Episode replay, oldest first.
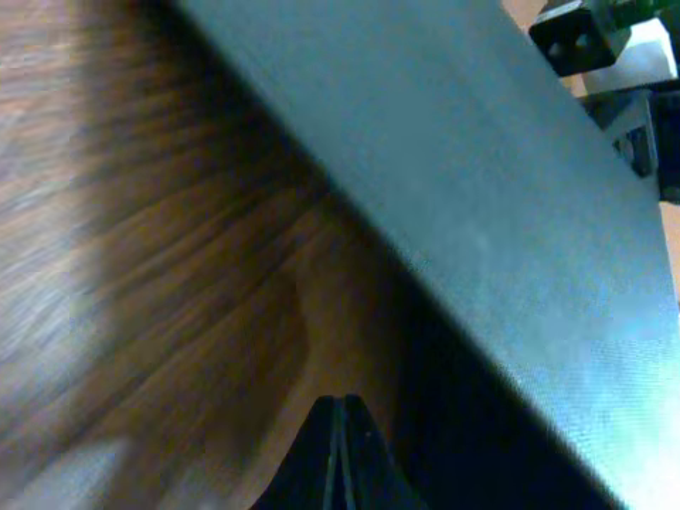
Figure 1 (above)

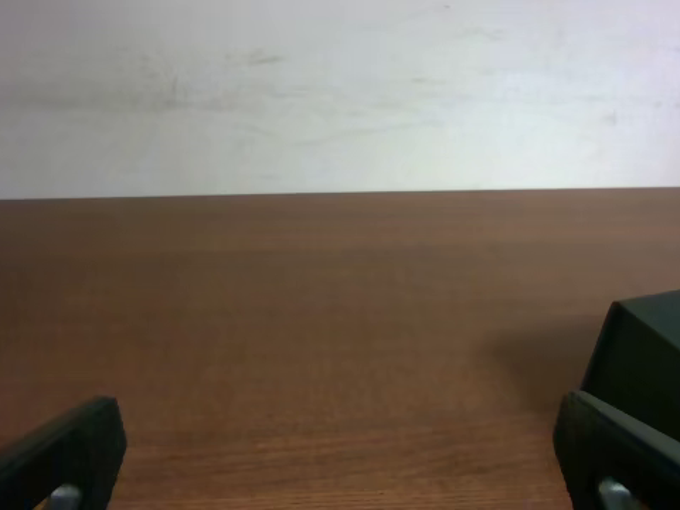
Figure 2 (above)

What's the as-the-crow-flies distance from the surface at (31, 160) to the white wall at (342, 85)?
roughly 402 mm
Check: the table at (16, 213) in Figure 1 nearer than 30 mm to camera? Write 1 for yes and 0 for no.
0
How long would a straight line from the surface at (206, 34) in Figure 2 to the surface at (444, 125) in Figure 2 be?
roughly 305 mm
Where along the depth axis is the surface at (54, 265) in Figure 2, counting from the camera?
roughly 460 mm
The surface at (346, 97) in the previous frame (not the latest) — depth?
roughly 88 mm
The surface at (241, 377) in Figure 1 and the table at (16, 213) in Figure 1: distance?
roughly 51 mm
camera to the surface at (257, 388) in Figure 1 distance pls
roughly 98 mm
